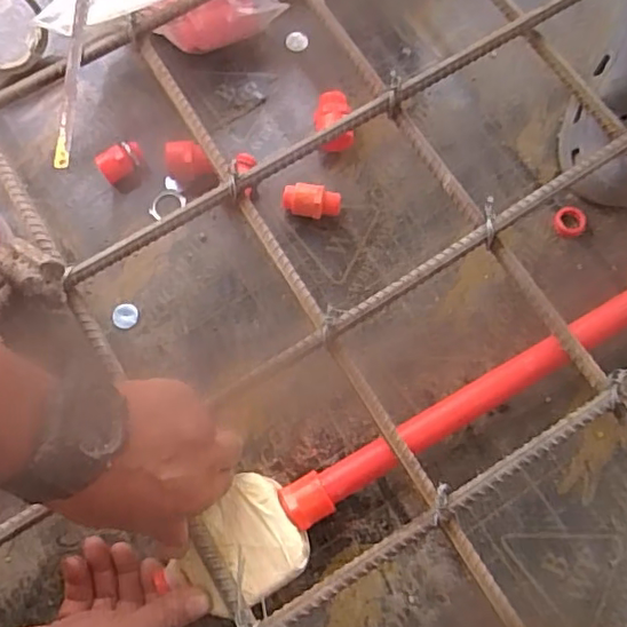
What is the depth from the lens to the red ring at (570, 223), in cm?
56.0
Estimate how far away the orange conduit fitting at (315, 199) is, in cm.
56.1
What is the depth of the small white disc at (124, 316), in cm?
54.7
